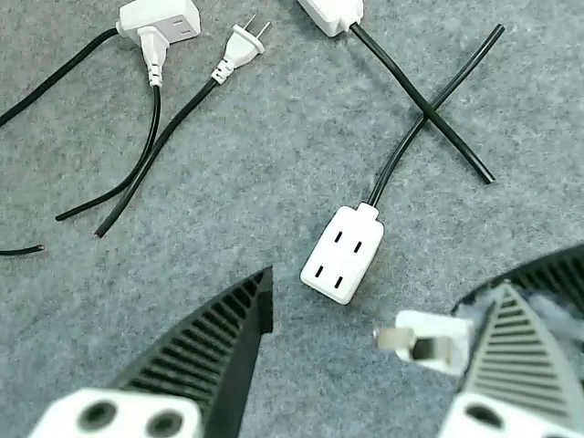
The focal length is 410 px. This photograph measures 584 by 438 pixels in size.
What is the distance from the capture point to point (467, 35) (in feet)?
0.824

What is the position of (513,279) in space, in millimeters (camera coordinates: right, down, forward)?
(64, 17, 119)

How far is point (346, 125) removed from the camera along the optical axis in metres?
0.255

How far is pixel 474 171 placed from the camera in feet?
0.765

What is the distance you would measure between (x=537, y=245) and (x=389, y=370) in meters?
0.103

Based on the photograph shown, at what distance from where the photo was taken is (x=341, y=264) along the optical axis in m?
0.219

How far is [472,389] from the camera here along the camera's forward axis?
0.262 ft

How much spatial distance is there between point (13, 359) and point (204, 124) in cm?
20.1

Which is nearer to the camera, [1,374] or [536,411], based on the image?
[536,411]

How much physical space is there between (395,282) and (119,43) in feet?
0.864

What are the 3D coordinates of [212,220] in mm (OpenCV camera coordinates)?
(-50, 1, 261)

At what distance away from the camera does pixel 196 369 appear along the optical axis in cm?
8.9

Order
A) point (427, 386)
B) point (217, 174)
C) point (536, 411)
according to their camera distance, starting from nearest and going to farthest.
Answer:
1. point (536, 411)
2. point (427, 386)
3. point (217, 174)

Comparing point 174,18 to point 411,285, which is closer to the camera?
point 411,285

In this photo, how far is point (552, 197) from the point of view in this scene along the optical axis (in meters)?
0.222

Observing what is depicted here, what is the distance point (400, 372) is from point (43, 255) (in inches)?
9.60

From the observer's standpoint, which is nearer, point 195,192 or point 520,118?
point 520,118

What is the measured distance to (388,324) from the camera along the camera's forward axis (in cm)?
22.6

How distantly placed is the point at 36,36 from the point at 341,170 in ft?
0.906

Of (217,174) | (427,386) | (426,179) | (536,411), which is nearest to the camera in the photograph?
(536,411)

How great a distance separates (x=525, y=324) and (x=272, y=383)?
0.167 m

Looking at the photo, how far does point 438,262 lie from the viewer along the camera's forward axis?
0.227 meters

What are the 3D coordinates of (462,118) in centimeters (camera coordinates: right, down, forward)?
(9.9, -5.9, 24.0)
